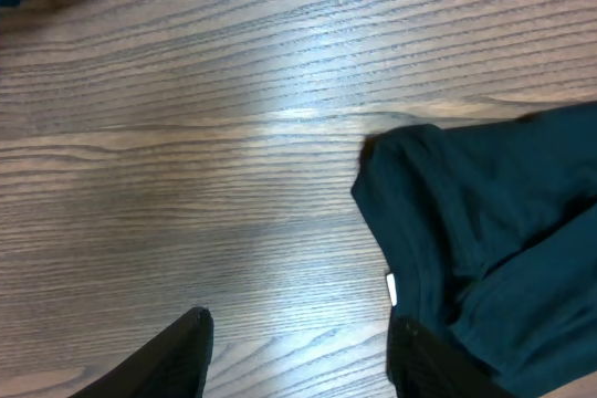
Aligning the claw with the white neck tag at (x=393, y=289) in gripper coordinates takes 2.7 in to the right and 4.3 in down.
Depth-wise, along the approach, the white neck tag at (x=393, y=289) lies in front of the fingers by 5.7 in.
